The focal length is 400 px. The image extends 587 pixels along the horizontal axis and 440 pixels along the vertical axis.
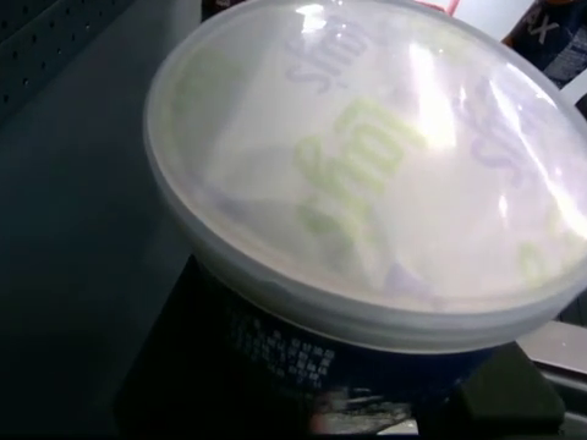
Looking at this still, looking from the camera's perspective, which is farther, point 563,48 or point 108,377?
point 563,48

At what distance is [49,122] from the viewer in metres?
0.325

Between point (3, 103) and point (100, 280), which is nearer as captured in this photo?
point (100, 280)

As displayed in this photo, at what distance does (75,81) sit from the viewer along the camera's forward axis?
0.363 m

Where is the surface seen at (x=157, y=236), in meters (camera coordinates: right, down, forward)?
(-0.096, 0.012, 0.276)

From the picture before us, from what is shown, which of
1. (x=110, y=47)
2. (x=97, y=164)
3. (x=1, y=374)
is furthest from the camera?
(x=110, y=47)

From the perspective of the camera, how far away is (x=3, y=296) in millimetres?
233

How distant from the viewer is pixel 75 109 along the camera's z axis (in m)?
0.340

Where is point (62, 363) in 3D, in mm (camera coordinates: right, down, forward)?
(-128, 79, 215)

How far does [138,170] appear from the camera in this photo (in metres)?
0.310

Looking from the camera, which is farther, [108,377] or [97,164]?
[97,164]

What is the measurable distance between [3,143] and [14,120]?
28 millimetres

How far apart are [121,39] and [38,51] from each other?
97 millimetres

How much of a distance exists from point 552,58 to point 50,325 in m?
0.409

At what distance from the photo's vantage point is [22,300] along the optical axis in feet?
0.765

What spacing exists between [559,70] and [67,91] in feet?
1.379

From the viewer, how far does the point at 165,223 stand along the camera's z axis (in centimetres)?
28.4

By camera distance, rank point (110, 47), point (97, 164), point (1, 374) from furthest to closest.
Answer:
point (110, 47), point (97, 164), point (1, 374)

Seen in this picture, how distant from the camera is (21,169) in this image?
29.2 cm

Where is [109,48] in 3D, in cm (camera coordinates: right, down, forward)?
(-18.8, -17.5, 40.3)

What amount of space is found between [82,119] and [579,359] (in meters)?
0.489

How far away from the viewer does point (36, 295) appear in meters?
0.237

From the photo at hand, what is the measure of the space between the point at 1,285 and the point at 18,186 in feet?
0.266
